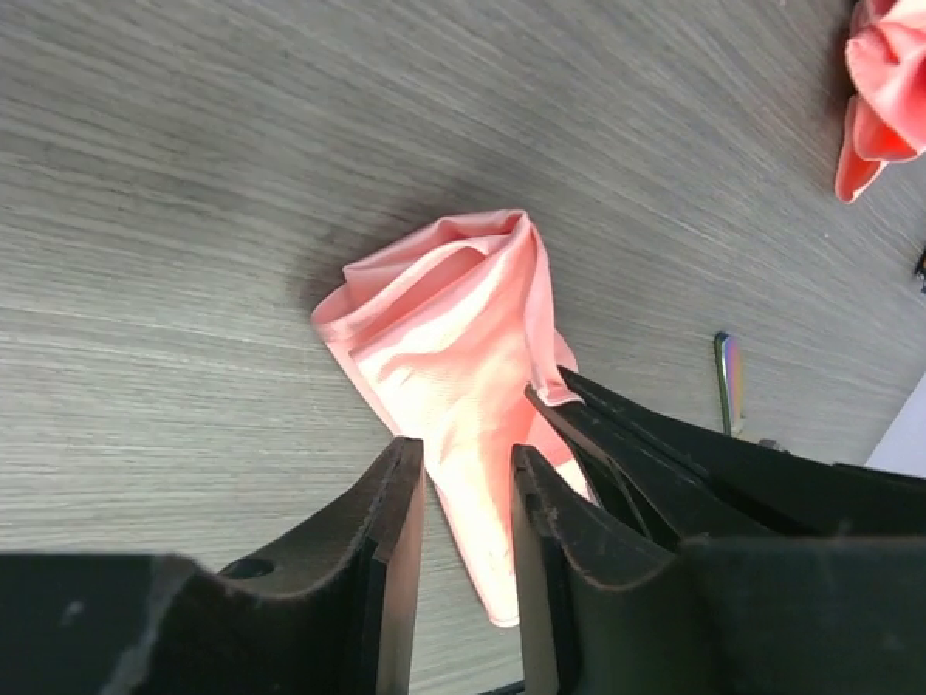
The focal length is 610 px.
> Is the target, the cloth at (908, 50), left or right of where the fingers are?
Right
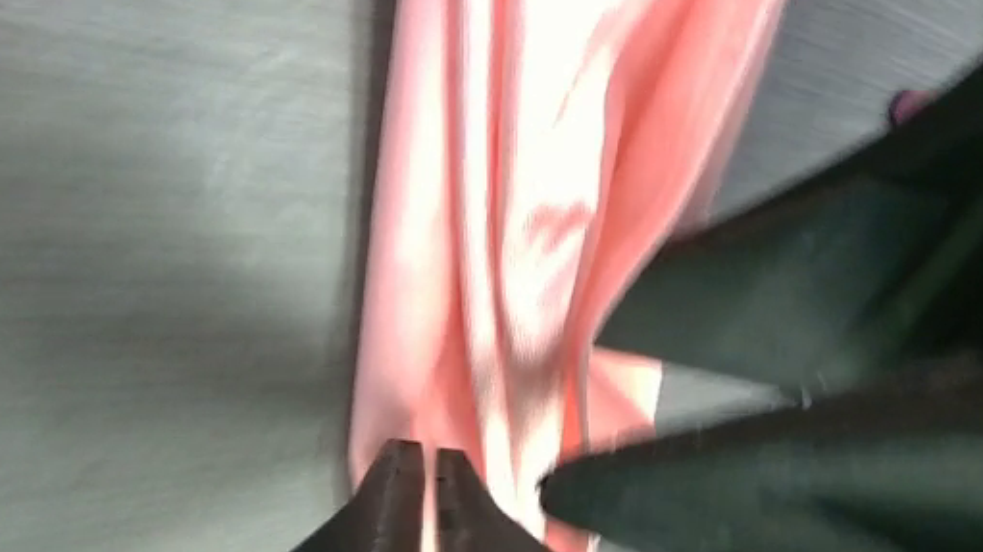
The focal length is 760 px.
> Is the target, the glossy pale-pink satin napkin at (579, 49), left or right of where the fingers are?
Right
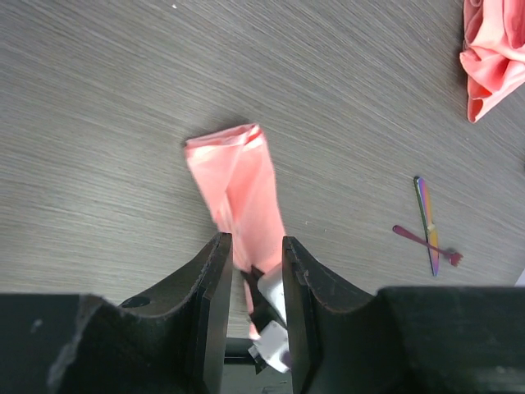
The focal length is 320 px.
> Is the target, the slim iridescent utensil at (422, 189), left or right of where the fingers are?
Right
